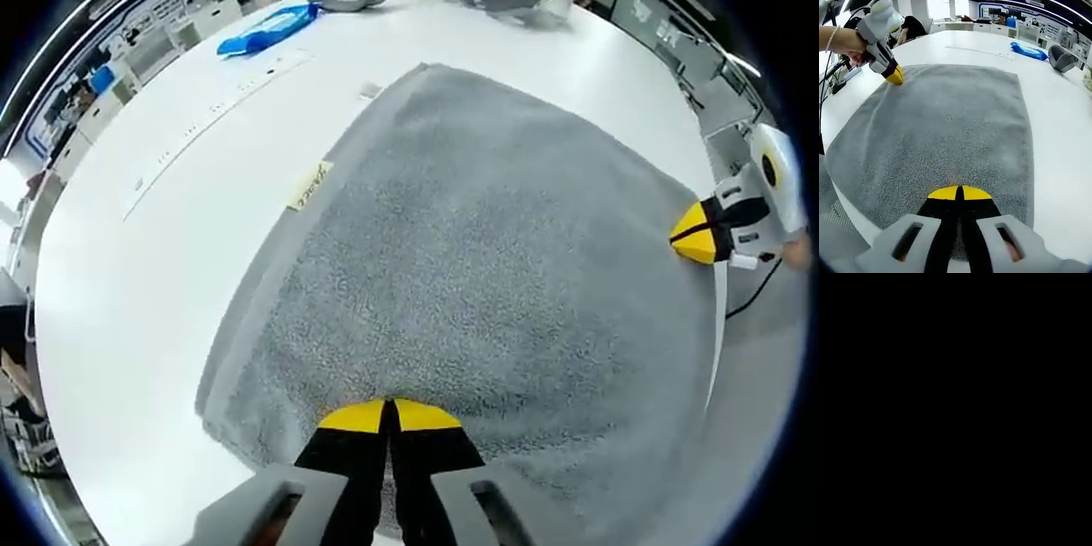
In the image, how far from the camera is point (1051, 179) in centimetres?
11.4

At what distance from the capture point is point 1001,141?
0.488ft

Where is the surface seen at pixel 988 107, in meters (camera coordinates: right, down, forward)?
(0.052, -0.047, 0.184)

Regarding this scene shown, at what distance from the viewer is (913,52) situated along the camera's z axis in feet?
1.357

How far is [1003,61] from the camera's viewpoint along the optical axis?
0.304 m

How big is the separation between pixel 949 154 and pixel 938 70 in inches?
9.07

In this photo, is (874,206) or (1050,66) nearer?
(874,206)

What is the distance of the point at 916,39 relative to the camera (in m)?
0.641

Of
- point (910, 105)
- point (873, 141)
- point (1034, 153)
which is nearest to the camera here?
point (1034, 153)

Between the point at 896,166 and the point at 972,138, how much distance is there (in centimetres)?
10.4

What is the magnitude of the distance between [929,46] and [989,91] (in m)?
0.471

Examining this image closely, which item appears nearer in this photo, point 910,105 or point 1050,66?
point 910,105

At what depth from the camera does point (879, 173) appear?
13.1 cm

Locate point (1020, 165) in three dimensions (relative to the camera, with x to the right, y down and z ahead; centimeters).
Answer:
(7.9, 3.6, 12.9)

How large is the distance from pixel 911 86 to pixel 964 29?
369.6cm

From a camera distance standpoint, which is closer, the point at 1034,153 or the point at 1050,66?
the point at 1034,153

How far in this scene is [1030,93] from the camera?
0.209 m

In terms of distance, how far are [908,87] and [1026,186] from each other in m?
0.274

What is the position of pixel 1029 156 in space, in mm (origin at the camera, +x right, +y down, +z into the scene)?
(96, 26, 135)

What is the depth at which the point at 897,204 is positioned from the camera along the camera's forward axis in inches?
4.34

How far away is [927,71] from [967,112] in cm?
18.5

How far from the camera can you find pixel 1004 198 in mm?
110

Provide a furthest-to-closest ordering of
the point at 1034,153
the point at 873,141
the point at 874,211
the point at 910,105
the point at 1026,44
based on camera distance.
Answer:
the point at 1026,44, the point at 910,105, the point at 873,141, the point at 1034,153, the point at 874,211
